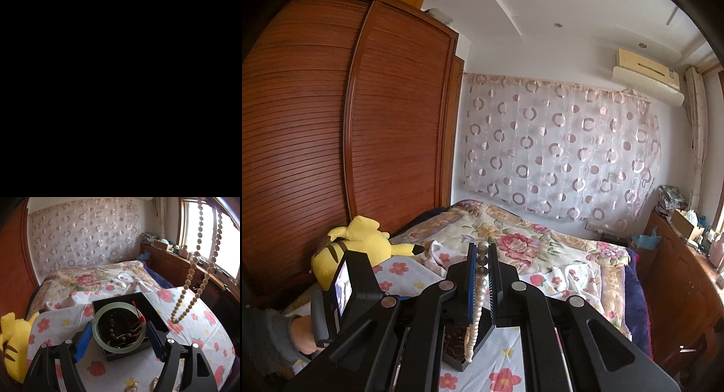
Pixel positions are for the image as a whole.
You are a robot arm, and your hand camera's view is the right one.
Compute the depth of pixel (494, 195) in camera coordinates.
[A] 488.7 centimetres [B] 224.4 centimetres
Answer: B
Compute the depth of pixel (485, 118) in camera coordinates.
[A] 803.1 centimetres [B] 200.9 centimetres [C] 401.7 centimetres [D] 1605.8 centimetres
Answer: B
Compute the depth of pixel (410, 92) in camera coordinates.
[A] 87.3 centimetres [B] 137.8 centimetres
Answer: A
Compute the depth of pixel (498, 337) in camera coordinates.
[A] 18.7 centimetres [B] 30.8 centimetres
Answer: B
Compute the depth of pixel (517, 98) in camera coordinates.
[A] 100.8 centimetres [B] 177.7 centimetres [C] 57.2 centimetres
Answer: B
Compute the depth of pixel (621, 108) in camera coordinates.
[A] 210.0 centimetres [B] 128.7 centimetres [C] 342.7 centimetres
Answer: B
